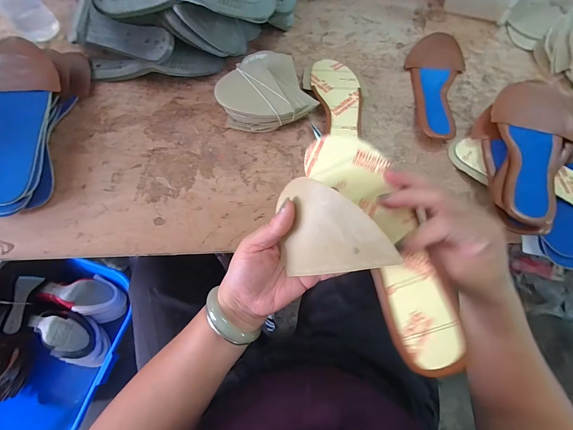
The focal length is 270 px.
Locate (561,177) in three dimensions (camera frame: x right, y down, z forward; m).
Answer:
(0.396, -0.054, 0.394)

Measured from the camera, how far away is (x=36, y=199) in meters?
0.37

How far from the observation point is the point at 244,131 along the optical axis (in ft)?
1.43

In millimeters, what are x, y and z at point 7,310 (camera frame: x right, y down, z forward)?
(-822, 284, 806)

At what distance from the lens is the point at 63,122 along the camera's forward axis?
0.43 m

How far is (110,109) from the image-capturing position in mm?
444

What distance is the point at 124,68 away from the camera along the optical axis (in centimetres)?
45.5

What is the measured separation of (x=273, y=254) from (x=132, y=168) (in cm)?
28.2

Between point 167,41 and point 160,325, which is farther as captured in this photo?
point 160,325

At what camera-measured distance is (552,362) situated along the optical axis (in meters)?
1.04

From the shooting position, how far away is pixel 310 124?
1.460ft

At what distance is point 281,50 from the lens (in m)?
0.51

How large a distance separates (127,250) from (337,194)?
29.2 centimetres

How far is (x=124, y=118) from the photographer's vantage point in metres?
0.44

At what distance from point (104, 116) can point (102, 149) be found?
6.1 centimetres

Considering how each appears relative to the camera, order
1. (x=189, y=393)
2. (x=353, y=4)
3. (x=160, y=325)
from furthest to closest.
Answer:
(x=353, y=4) → (x=160, y=325) → (x=189, y=393)

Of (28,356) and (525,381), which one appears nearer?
(525,381)

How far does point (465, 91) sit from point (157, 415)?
2.096 feet

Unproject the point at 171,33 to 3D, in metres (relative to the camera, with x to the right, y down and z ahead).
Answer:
(-0.177, -0.277, 0.421)

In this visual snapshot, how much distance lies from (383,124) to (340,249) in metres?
0.30

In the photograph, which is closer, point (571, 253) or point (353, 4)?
point (571, 253)

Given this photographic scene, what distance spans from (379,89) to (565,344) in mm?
1238

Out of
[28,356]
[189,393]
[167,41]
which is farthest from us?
[28,356]
